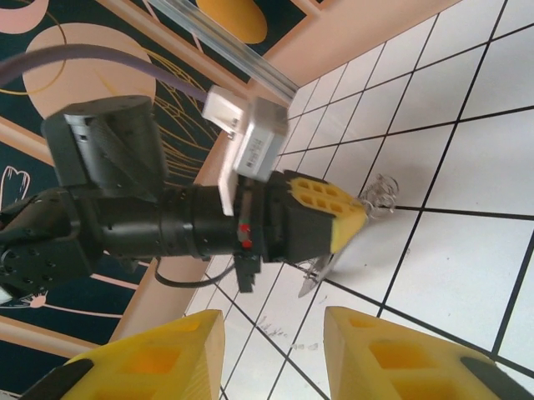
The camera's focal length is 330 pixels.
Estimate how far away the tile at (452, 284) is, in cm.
26.6
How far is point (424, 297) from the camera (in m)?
0.272
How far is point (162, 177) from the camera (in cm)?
23.8
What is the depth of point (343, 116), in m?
0.548
